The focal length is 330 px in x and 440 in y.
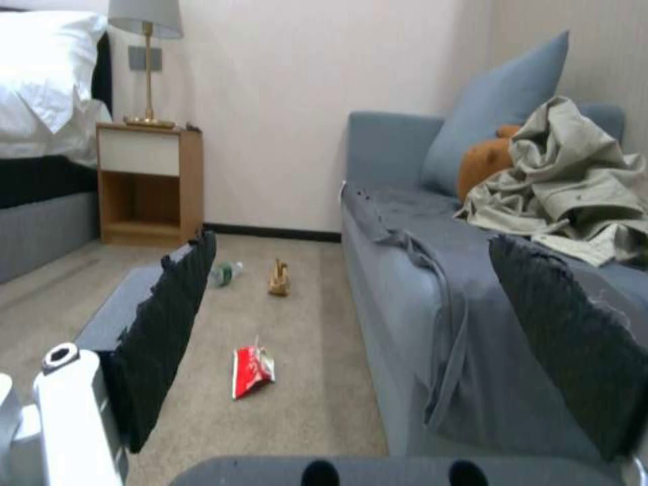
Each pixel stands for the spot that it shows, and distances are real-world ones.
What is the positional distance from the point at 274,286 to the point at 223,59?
113.3 centimetres

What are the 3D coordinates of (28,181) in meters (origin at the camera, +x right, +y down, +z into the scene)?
(-1.134, -0.178, 1.253)

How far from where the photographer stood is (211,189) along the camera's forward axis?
1930 mm

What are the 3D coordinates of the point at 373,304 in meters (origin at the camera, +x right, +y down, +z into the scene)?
(0.112, 0.104, 0.767)

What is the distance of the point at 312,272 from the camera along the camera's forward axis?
151.9cm

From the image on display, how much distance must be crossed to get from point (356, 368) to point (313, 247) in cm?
100.5

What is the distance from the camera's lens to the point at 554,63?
1.085 metres

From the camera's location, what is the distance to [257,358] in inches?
33.01

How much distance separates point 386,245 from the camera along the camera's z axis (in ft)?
2.102

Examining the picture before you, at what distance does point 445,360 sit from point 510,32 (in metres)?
1.704

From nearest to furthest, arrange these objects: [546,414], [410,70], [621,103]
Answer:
[546,414] → [621,103] → [410,70]

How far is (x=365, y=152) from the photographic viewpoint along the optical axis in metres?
1.780

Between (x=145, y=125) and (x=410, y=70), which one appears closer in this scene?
(x=145, y=125)

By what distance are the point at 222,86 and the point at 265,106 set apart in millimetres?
254

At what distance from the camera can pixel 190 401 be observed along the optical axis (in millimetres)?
727

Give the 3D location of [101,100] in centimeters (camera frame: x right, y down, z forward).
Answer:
(-120.7, -58.2, 176.8)

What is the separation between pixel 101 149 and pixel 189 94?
52.2 cm

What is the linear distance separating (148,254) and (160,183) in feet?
1.429

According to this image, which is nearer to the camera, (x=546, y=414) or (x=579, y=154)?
(x=546, y=414)

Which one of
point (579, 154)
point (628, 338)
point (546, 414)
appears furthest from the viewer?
point (579, 154)

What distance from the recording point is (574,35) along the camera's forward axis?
4.152 feet

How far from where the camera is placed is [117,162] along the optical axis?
60.93 inches

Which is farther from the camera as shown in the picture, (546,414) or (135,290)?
(546,414)
